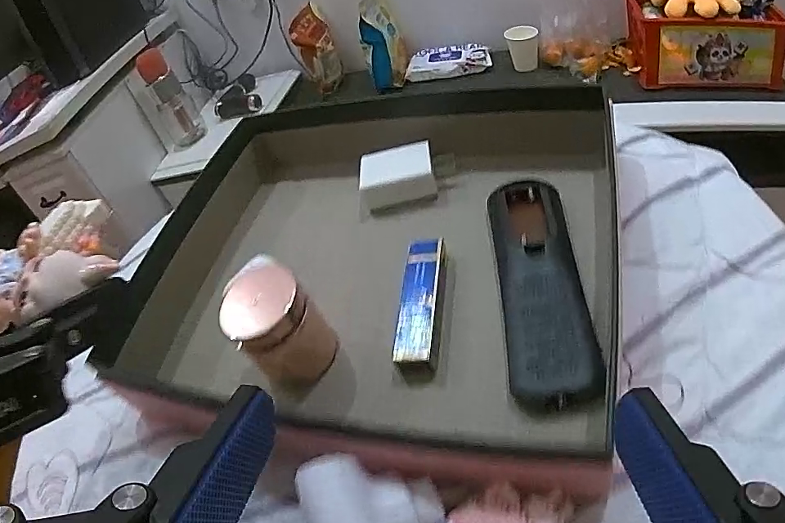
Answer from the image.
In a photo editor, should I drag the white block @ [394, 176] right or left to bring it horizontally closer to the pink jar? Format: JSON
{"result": "left"}
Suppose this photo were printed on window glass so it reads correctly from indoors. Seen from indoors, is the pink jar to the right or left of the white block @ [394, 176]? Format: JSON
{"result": "left"}
